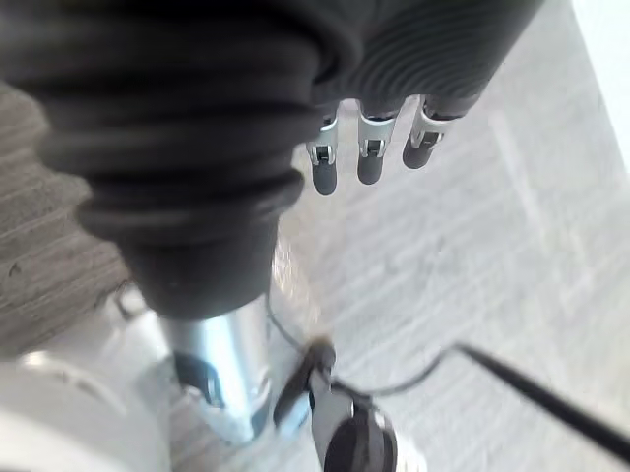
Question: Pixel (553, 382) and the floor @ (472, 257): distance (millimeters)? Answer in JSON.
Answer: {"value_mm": 516}

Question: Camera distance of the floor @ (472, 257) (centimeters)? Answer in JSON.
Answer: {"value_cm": 80}

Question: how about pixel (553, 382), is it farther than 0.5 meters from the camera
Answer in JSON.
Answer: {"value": true}

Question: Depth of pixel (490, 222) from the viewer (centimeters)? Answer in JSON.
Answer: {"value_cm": 83}

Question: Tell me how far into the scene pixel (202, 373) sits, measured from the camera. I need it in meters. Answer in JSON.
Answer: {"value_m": 0.10}

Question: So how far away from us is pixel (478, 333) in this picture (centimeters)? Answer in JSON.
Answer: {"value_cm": 80}

